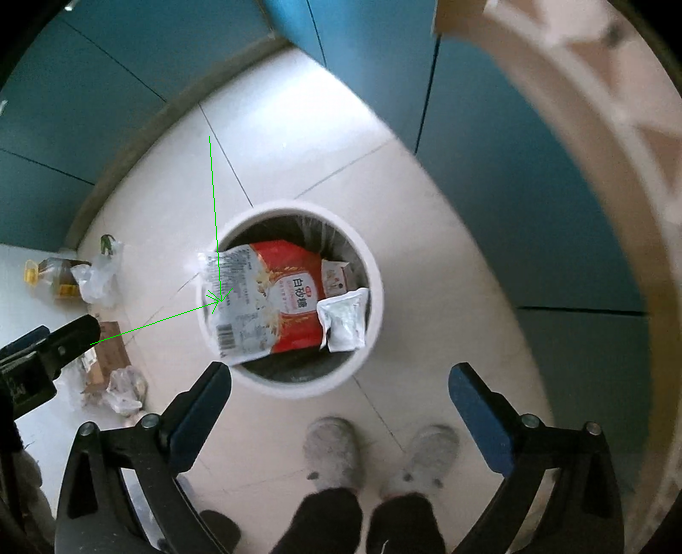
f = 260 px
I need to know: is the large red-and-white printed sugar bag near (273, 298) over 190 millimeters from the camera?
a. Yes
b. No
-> a. Yes
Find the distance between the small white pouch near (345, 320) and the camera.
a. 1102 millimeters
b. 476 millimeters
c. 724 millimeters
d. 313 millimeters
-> d. 313 millimeters
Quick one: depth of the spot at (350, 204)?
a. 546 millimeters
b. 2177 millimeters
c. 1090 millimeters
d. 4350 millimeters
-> a. 546 millimeters
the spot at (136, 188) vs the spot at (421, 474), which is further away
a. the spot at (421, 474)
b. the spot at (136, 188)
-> b. the spot at (136, 188)
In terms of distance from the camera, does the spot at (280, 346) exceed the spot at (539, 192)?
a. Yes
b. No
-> a. Yes
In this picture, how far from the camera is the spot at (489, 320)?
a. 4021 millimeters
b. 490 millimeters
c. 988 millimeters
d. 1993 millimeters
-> b. 490 millimeters
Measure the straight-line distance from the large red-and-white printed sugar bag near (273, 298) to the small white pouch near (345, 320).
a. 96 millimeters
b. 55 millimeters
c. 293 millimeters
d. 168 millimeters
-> a. 96 millimeters
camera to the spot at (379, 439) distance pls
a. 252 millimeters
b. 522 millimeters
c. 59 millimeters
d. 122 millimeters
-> b. 522 millimeters
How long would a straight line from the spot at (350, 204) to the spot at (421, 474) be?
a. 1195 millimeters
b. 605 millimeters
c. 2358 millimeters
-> b. 605 millimeters
